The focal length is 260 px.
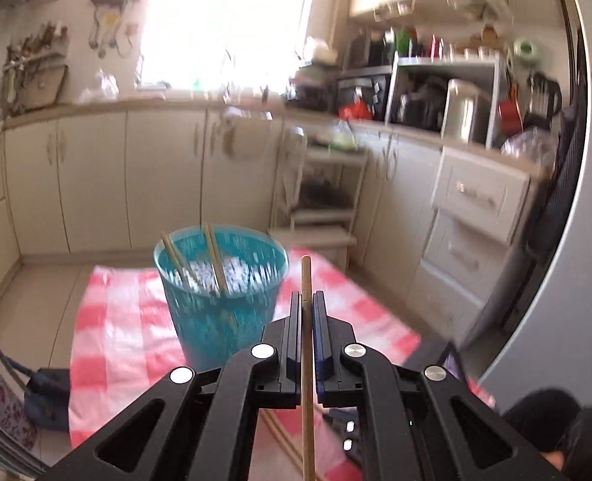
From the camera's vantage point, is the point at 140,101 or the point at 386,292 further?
the point at 386,292

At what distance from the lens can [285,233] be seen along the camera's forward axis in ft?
3.71

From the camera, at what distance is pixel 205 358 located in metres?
0.25

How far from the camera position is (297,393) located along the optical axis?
0.213ft

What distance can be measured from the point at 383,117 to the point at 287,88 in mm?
741

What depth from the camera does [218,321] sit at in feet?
0.72

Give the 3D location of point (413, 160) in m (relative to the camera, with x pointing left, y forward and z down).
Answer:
(-0.486, 0.975, -0.329)

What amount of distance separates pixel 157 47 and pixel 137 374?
1.82 m

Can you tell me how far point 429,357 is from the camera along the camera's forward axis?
157 mm

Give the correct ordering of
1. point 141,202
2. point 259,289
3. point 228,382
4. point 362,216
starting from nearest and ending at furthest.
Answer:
point 228,382, point 259,289, point 141,202, point 362,216

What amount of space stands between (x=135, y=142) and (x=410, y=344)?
1217 millimetres

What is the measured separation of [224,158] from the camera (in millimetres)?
1152

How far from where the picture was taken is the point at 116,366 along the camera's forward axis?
0.25 metres

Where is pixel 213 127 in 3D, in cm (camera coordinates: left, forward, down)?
(37.8, 106.8, -50.8)

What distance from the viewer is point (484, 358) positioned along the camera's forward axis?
83.0cm

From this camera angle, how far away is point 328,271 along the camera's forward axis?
54.6 centimetres

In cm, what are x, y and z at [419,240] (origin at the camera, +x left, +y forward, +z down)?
(-50.7, 99.3, 0.3)

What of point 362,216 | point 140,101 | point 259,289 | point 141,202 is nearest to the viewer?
point 259,289

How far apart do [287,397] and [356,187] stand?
4.318ft

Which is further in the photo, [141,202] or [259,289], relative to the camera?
[141,202]

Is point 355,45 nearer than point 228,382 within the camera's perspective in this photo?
No

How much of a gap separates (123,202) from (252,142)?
670 mm

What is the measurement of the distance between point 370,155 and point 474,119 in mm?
544
